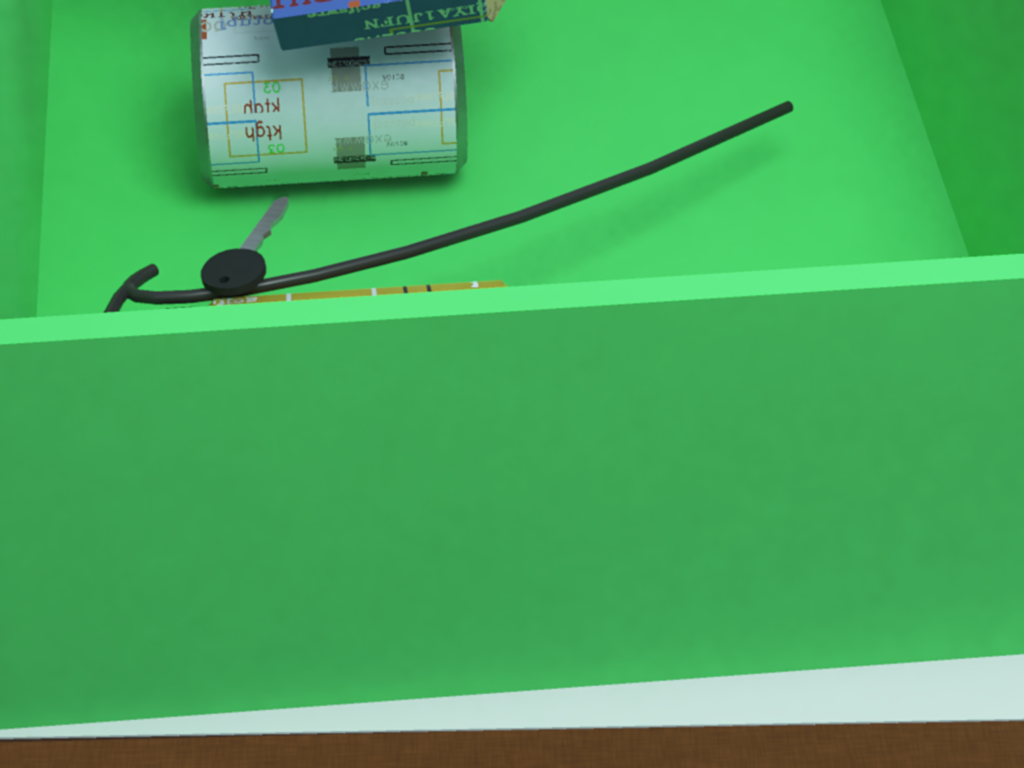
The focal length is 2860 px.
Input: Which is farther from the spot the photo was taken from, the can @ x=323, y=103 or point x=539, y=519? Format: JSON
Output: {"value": "can @ x=323, y=103"}
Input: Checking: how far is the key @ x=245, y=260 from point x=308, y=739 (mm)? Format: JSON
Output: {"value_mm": 832}
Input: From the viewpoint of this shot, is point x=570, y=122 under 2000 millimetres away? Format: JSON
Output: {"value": true}
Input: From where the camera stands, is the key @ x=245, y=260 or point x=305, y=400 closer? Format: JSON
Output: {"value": "point x=305, y=400"}
